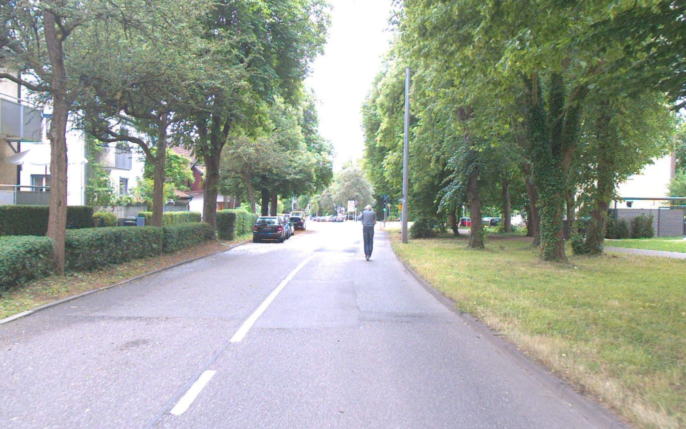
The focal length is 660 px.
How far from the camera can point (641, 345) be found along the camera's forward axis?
24.8 feet

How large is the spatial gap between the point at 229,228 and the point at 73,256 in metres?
20.5

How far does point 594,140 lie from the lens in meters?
21.5

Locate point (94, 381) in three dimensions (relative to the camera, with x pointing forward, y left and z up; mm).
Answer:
(6140, 2300, -1469)

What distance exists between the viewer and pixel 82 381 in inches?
240

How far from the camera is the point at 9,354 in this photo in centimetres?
735

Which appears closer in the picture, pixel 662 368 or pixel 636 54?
pixel 662 368

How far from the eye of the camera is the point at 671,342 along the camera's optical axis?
25.3ft

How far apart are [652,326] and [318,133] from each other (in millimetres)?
61888

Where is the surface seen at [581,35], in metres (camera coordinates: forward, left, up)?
(6.57, -2.36, 1.68)

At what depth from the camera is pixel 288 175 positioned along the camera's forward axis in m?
57.0

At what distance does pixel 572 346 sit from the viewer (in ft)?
24.0

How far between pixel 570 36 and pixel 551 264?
13.5m

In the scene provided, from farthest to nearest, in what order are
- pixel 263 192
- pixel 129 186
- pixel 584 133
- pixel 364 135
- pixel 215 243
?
pixel 263 192, pixel 364 135, pixel 129 186, pixel 215 243, pixel 584 133

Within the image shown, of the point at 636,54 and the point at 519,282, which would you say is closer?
the point at 636,54

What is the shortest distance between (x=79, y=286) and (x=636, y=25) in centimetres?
1065

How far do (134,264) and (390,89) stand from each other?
22.7 metres

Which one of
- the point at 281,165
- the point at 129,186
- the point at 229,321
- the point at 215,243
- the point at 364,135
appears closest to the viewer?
the point at 229,321

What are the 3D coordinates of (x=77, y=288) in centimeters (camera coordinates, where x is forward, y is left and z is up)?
(1273, 509, -135)

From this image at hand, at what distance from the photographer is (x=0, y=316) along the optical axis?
9.72 m

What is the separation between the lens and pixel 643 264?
68.2ft

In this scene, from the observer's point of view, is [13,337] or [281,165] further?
[281,165]

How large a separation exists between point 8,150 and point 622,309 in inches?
905
